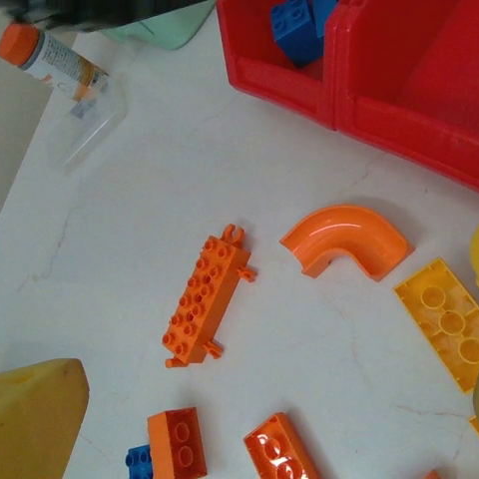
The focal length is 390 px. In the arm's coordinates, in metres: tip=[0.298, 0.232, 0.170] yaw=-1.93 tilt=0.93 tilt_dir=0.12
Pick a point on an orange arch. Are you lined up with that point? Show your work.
Orange arch: pixel (347, 238)
Spot straight below the gripper: (424, 375)
Gap right in the image: about -0.036 m
Gap up in the image: about 0.085 m
Image right, in the arm's axes = (cos(yaw), sin(yaw)) = (cos(-1.93), sin(-1.93)) = (-0.352, -0.936)
Image up, in the arm's axes = (-sin(yaw), cos(yaw)) = (0.936, -0.352)
Move = gap right * image right + gap up * image up = -0.036 * (-0.352, -0.936) + 0.085 * (0.936, -0.352) = (0.092, 0.004) m
Goal = tip + move = (0.298, 0.232) + (0.092, 0.004) = (0.390, 0.236) m
Length of the move = sqrt(0.092^2 + 0.004^2) = 0.092 m
Lined up (within 0.02 m)? 0.092 >= 0.02, so no
